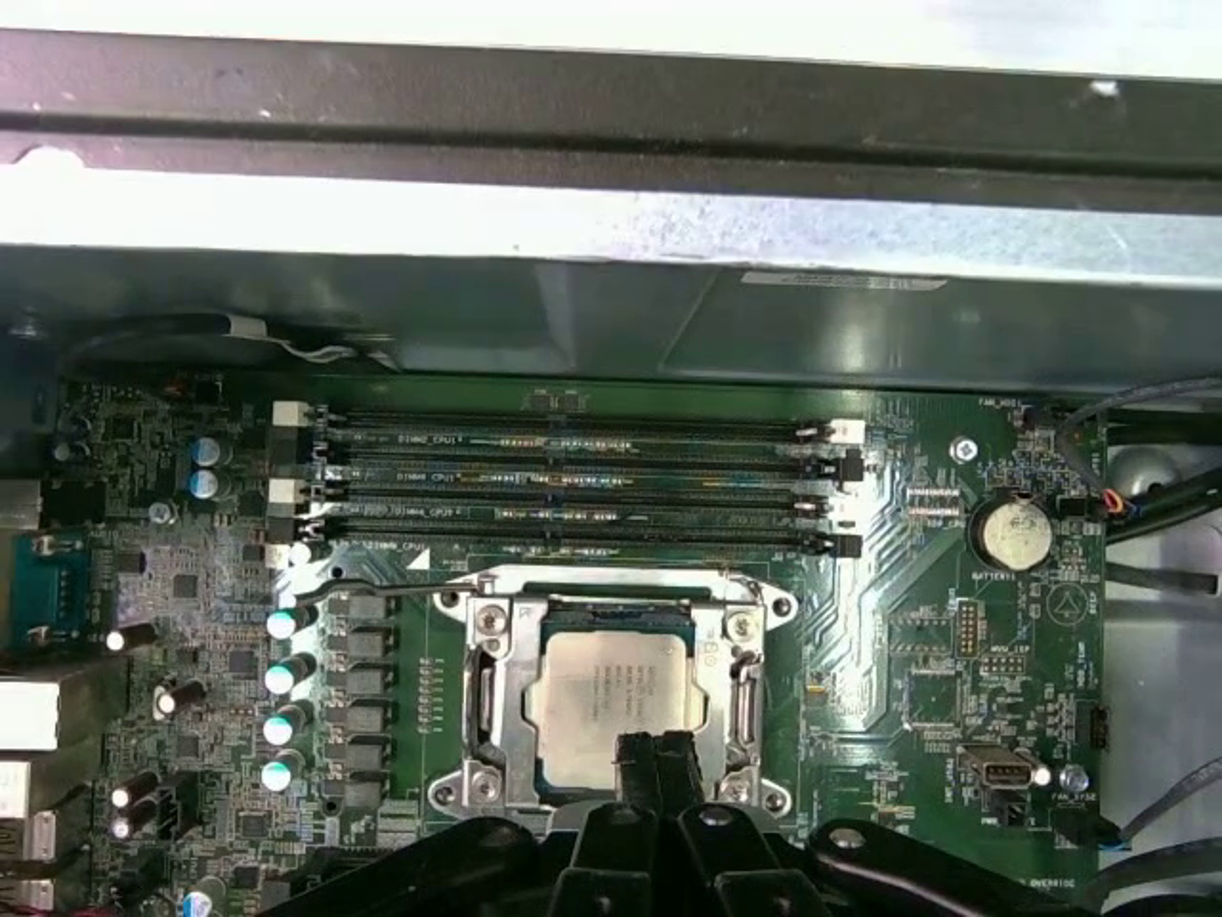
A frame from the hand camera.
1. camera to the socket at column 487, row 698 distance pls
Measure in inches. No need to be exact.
It's about 8 inches away.
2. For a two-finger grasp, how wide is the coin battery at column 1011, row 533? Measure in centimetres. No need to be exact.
It's about 2 centimetres across.
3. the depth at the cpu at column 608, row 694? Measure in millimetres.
Looks like 210 millimetres.
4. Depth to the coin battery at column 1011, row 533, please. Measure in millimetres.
It's 216 millimetres away.
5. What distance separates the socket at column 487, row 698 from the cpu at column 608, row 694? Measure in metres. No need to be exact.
It's about 0.03 metres.
